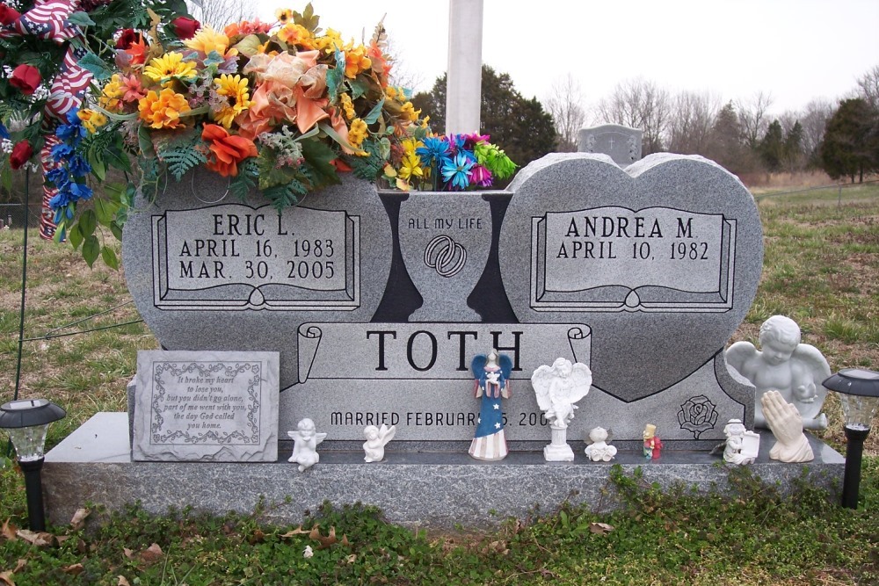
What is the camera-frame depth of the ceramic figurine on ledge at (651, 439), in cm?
364.8
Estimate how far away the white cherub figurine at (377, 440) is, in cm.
356.1
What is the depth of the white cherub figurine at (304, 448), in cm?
349.0
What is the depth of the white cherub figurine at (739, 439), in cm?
355.5
